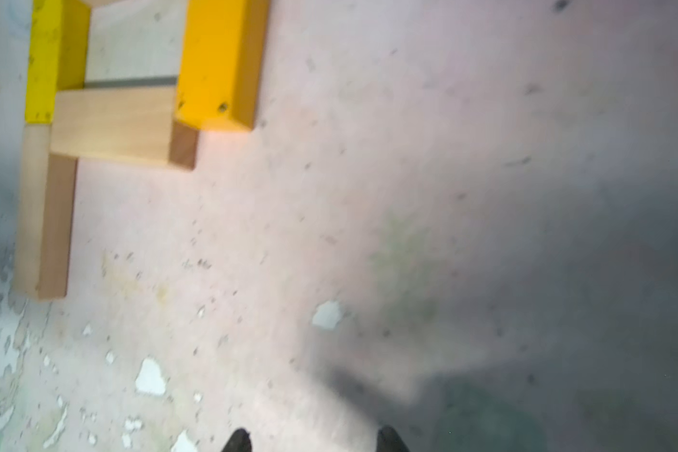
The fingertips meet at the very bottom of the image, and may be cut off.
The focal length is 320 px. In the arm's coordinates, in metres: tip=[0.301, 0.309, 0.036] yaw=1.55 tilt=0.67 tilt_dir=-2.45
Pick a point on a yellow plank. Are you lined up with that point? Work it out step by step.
Yellow plank: at (58, 39)
Spot straight below the gripper: (336, 408)
Offset right in the image ≈ -0.148 m
Offset up in the image ≈ 0.158 m
Image right, in the arm's axes = (cos(yaw), sin(yaw)) = (cos(1.55), sin(1.55)) = (0.021, 1.000)
Image up, in the arm's axes = (-sin(yaw), cos(yaw)) = (-1.000, 0.021)
Move = offset right × image right + offset up × image up = -0.148 × (0.021, 1.000) + 0.158 × (-1.000, 0.021) = (-0.161, -0.145) m
New position = tip + move = (0.301, 0.309) + (-0.161, -0.145) = (0.140, 0.164) m
Distance to move = √((-0.161)² + (-0.145)²) = 0.217 m
Lined up (within 0.02 m)? 0.217 ≥ 0.02, so no
